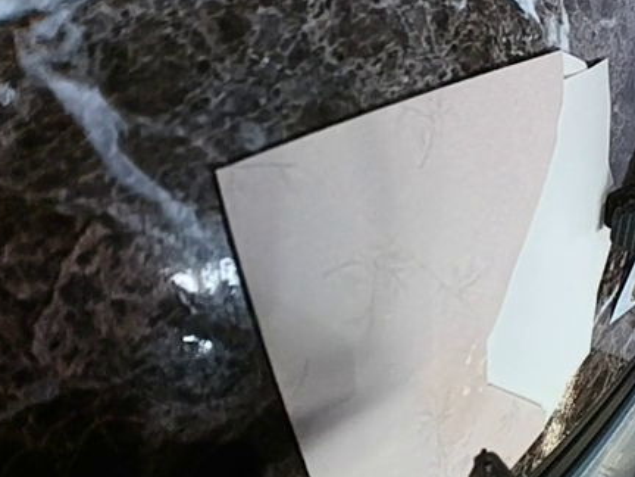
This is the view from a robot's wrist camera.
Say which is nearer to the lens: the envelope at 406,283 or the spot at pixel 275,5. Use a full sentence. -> Looking at the envelope at 406,283 and the spot at pixel 275,5, the camera sits closer to the spot at pixel 275,5.
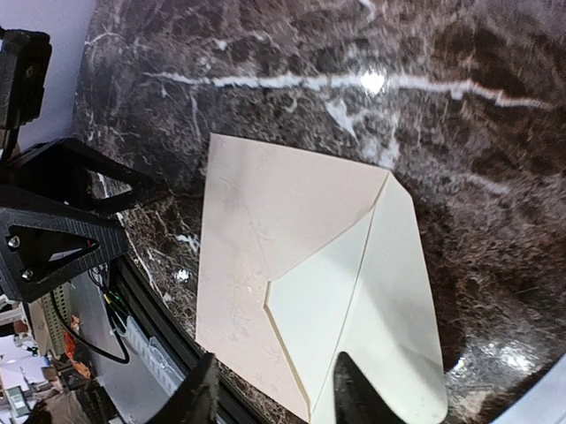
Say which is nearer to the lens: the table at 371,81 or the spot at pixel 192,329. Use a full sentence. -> Looking at the table at 371,81 and the spot at pixel 192,329, the camera sits closer to the table at 371,81.
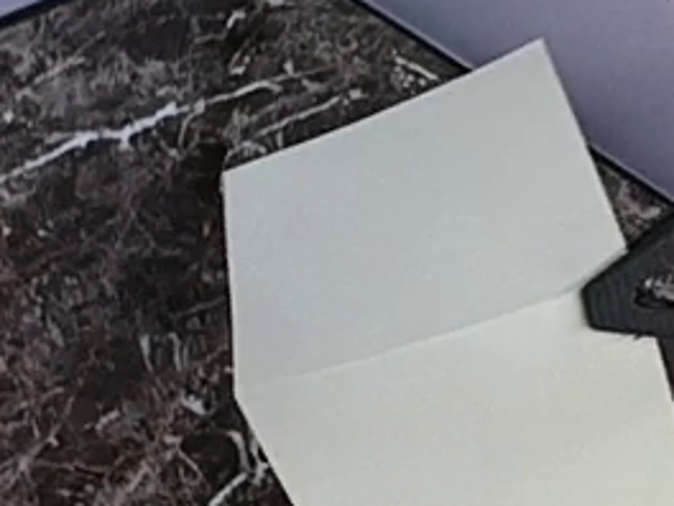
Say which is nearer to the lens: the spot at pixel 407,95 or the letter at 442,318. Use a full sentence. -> Looking at the spot at pixel 407,95 and the letter at 442,318, the camera sits closer to the letter at 442,318.
